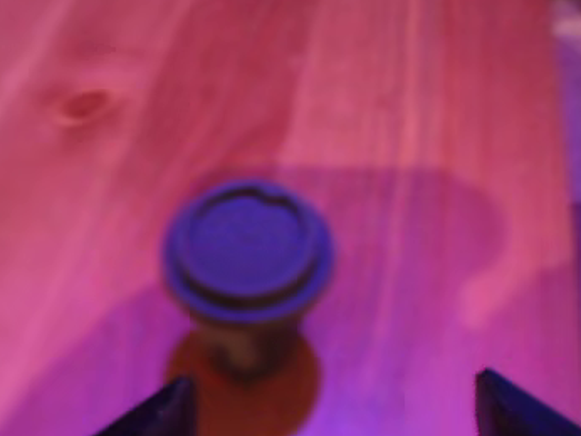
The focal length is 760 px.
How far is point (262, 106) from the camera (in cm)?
24.4
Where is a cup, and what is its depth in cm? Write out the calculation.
Position in the image: (247, 249)
Edges: (168, 229), (308, 309)
Apparent span = sqrt((308 - 168)^2 + (309 - 229)^2) = 161 px
Actual span: about 3.4 cm
Distance from the camera = focal length * actual span / apparent span = 760 * 3.4 / 161 = 16.0 cm
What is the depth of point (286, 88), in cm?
25.0
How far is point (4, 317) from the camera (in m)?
0.189
